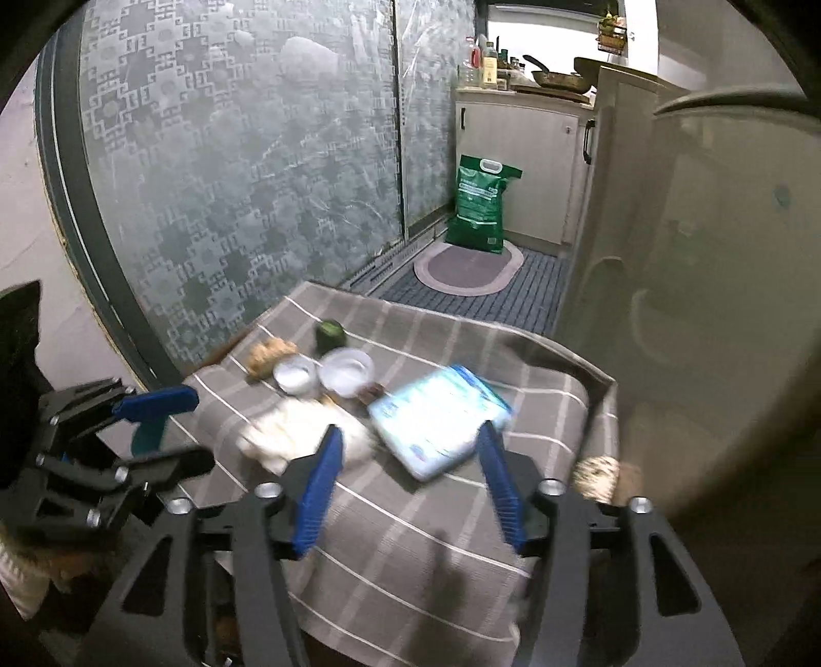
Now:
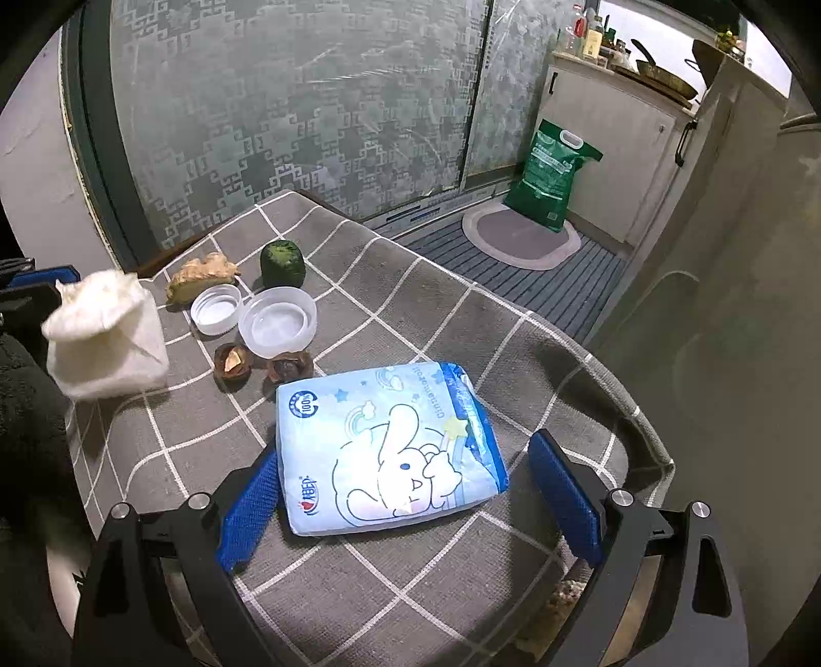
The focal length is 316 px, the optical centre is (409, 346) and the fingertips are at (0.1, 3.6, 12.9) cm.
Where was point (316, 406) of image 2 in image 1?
[396, 409]
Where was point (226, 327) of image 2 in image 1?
[307, 385]
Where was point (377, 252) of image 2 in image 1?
[392, 314]
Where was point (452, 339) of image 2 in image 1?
[454, 352]
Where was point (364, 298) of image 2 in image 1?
[392, 344]
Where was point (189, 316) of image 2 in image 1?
[272, 385]
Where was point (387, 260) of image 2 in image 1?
[400, 318]
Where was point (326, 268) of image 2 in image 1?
[359, 332]
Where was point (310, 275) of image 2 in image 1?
[349, 339]
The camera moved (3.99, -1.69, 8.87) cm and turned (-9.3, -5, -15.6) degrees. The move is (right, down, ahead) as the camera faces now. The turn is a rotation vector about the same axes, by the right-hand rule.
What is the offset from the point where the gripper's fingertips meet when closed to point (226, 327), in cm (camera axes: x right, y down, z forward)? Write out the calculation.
Match in image 1: (307, 385)
Lens distortion: too large to triangulate
Depth ≈ 14.6 cm
Right of the camera ≈ -9.7 cm
Down from the camera ≈ -1.0 cm
From the fingertips = (right, down, depth) - fingertips = (-9.7, -1.0, 14.6) - (0.1, 3.6, 12.9) = (-9.8, -4.6, 1.7) cm
Would closing now pinch that exact spot? no
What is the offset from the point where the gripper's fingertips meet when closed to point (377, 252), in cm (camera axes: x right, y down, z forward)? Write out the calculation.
Match in image 1: (392, 314)
Lens distortion: small
Without the rotation = (392, 314) rotated by (9.3, 5, 15.6) degrees = (436, 262)
Disparity in x = 436 - 377 = 59 px
Pixels from centre = 436 - 409 = 27 px
Depth = (focal length * move right - pixels from centre * move ahead) / disparity = (316 * 3.99 - 27 * 8.87) / 59 = (1260.84 - 239.49) / 59 = 1021.35 / 59 = 17.3 cm
Right of the camera ≈ -1.8 cm
Down from the camera ≈ -5.3 cm
From the fingertips = (right, down, depth) - fingertips = (-1.8, -5.3, 17.3) - (0.1, 3.6, 12.9) = (-1.9, -8.9, 4.4) cm
Would closing now pinch that exact spot? no
